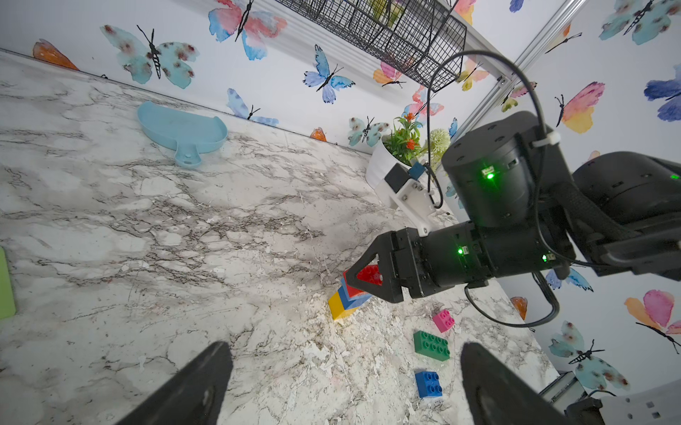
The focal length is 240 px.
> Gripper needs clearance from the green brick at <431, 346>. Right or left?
Left.
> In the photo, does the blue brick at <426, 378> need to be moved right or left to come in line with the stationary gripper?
Left.
